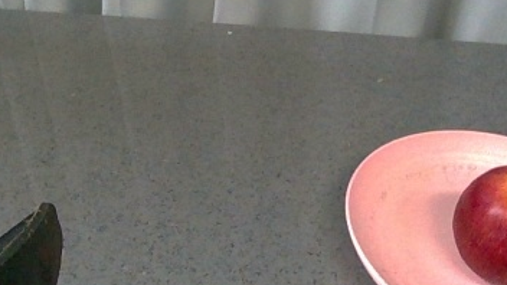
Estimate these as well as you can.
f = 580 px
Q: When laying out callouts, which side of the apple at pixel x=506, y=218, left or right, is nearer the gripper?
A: left
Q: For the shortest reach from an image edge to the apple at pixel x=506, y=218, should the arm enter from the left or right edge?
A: right
